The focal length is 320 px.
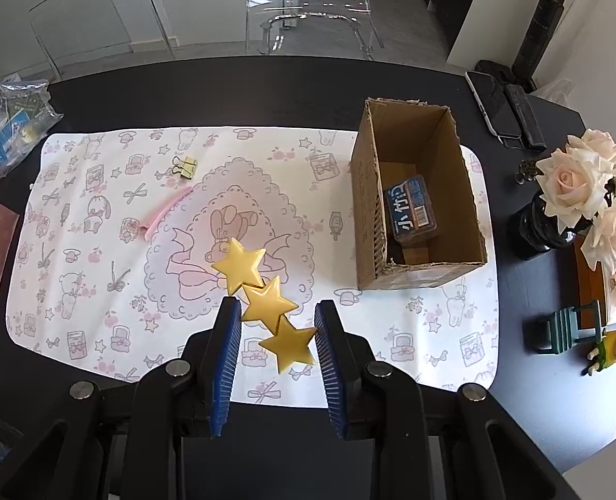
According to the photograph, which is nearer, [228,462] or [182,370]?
[182,370]

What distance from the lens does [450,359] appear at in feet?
1.23

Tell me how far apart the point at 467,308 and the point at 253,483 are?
1.200ft

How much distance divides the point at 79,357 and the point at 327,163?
1.388 feet

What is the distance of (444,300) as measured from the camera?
0.39m

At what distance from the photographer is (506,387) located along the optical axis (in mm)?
383

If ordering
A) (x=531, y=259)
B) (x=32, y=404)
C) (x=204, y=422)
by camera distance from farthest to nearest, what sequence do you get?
(x=531, y=259) > (x=32, y=404) > (x=204, y=422)

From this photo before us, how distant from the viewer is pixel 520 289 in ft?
1.33

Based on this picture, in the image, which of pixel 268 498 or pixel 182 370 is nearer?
pixel 182 370

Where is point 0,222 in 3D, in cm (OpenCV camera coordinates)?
(-51.8, -3.9, 35.8)

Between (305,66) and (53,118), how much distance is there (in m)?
0.45

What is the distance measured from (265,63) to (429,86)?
294mm

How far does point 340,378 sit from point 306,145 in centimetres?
38.1

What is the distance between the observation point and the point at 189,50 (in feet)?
4.56

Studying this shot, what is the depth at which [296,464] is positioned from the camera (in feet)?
1.14

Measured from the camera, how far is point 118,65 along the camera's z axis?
1.39m

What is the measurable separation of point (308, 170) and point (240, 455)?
1.248 feet

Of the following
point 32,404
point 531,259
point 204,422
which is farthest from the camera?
point 531,259

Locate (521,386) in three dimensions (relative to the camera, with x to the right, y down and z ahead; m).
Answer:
(0.332, 0.209, 0.381)

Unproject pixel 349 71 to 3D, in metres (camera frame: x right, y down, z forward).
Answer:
(0.072, -0.284, 0.457)

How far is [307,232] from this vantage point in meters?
0.40

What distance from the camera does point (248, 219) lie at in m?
0.39

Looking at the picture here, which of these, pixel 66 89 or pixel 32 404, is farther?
pixel 66 89
